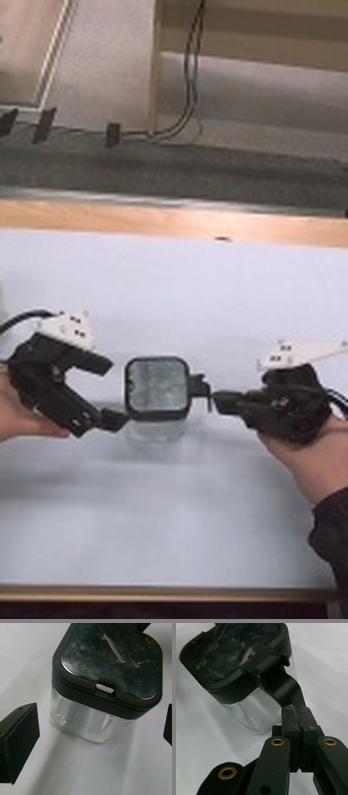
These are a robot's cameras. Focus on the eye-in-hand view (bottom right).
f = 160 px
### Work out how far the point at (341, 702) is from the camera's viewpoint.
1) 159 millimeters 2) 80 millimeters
1

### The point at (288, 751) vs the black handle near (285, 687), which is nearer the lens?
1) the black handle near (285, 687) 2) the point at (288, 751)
2

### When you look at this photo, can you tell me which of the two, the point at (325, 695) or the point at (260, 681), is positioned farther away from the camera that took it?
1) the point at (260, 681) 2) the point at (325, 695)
2

